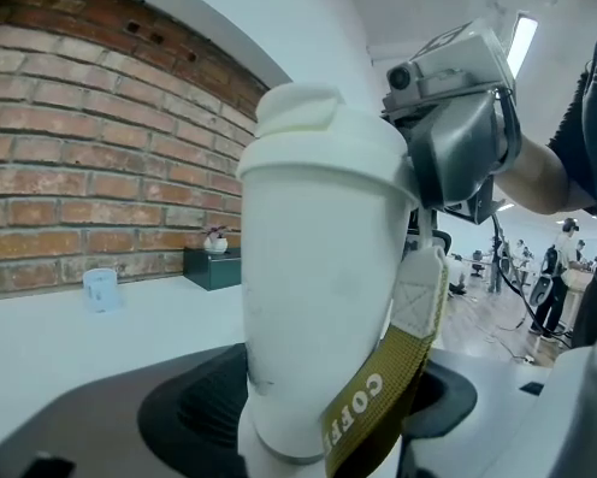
Operator: Point (x=473, y=252) further away than point (x=246, y=266)?
[1] No
[2] Yes
Robot: 2
Operator: For the log: distance between point (x=473, y=252) and point (x=246, y=266)?
[1] 1961.5 cm
[2] 266.2 cm
[3] 517.9 cm
[4] 1008.0 cm
Robot: 3
Operator: Camera distance of point (x=157, y=350)?
[1] 29.7 cm
[2] 55.1 cm
[3] 16.0 cm
Robot: 3
Operator: Which of these two is further from the camera: point (x=222, y=207), point (x=346, y=341)?
[1] point (x=222, y=207)
[2] point (x=346, y=341)
Robot: 1
Operator: How far is point (x=346, y=341) from point (x=352, y=113)?
[1] 7.6 cm
[2] 31.9 cm
[3] 15.5 cm
Robot: 1
Operator: Let me know the depth of point (x=218, y=248).
[1] 43.1 cm
[2] 27.8 cm
Robot: 1
Operator: What's the distance to point (x=352, y=113) from the camera position?
[1] 9.2 cm
[2] 5.2 cm
Robot: 2
